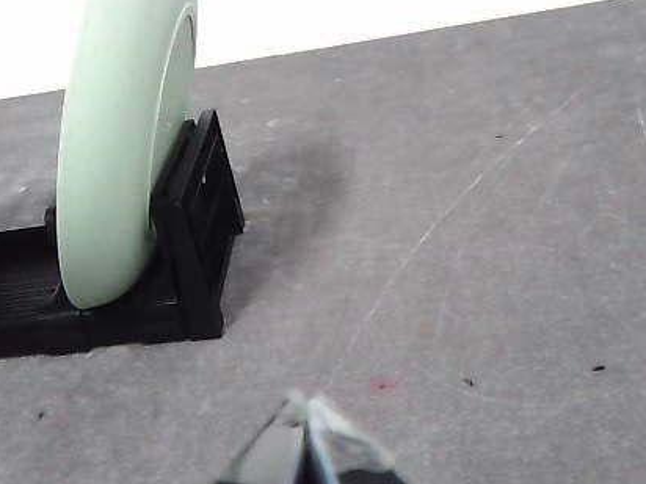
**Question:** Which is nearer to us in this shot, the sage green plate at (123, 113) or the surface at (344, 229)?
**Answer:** The sage green plate at (123, 113).

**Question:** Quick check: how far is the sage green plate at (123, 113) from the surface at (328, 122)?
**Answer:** ~315 mm.

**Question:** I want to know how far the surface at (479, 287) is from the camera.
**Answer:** ~359 mm.

